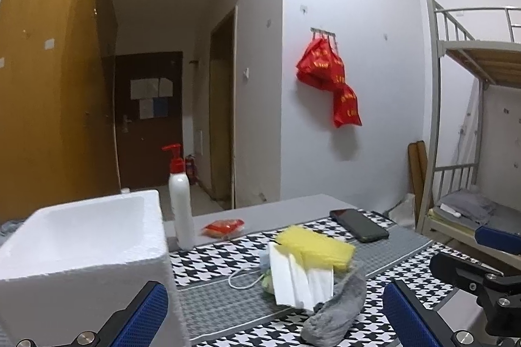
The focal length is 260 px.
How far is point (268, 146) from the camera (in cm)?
169.8
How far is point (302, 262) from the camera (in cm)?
36.9
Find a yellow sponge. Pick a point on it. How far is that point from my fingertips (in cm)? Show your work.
Where the fingertips would meet: pixel (274, 274), depth ~ 13.1 cm
Yellow sponge: pixel (320, 250), depth ~ 36.8 cm
Ahead = object depth - fingertip depth = 36.8 - 13.1 = 23.7 cm
Right of the fingertips ~ 6.7 cm
Down from the fingertips ~ 2.9 cm
Straight-line distance = sqrt(ahead**2 + right**2 + down**2) = sqrt(23.7**2 + 6.7**2 + 2.9**2) = 24.8 cm
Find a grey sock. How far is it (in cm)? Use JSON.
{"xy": [325, 329], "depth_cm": 27.6}
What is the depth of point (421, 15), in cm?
179.6
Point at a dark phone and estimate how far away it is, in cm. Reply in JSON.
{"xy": [358, 224], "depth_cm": 58.2}
